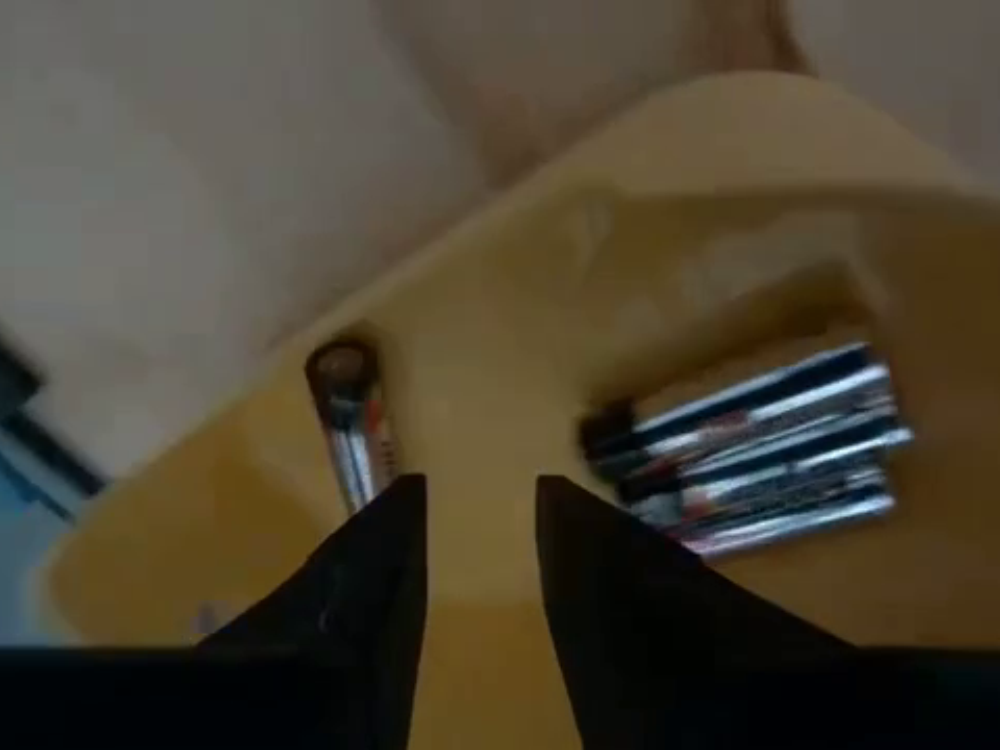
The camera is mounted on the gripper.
Lining the jaws up with the yellow bin at (755,226) requires a translation of 1.6 inches to the right and 1.6 inches up.
The gripper's remaining advance to be level with the yellow bin at (755,226) is 0.4 inches.
